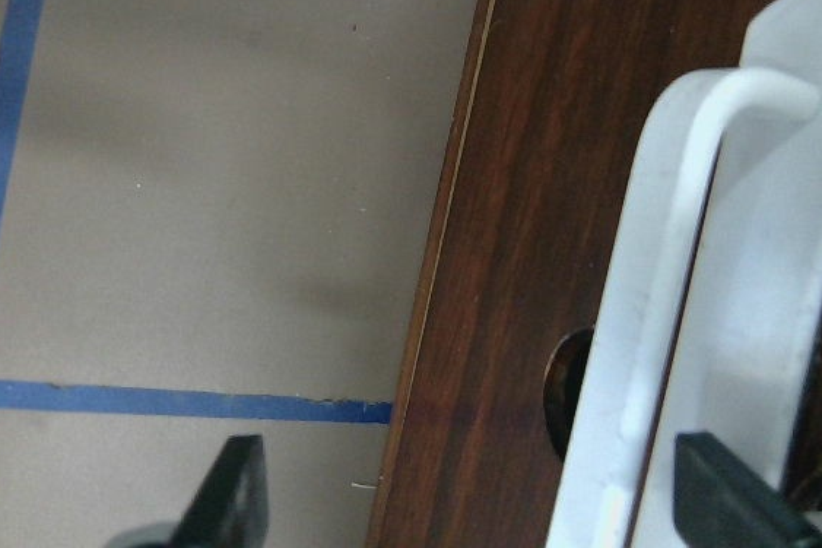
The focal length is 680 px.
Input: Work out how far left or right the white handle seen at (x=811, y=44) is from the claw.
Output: 6.5 centimeters to the right
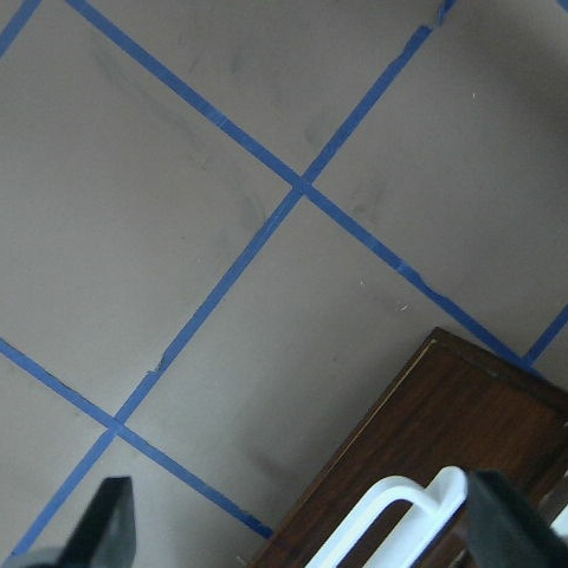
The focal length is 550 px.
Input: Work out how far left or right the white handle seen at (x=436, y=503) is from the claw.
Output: 8.3 centimeters to the right
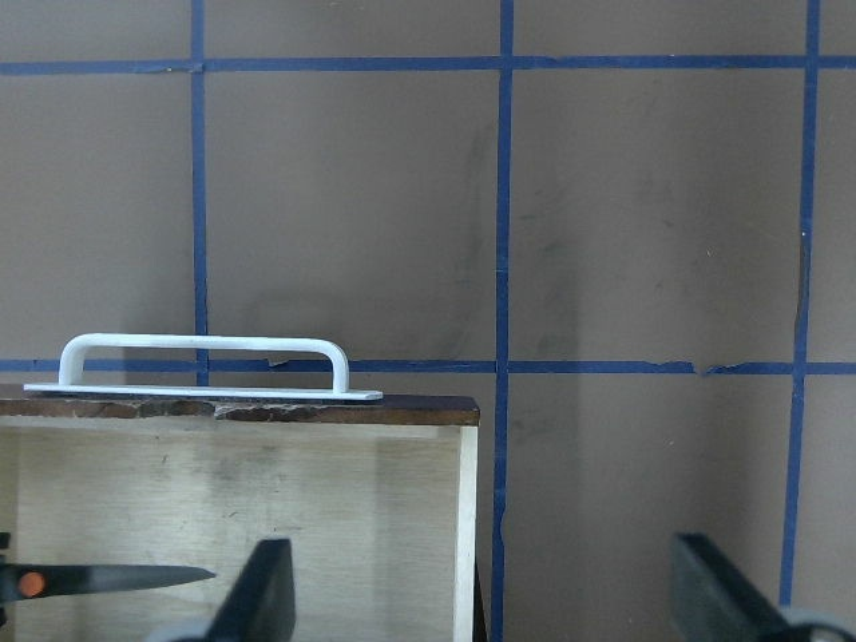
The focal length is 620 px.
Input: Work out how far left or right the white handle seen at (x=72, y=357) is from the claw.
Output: 22.0 centimeters to the left
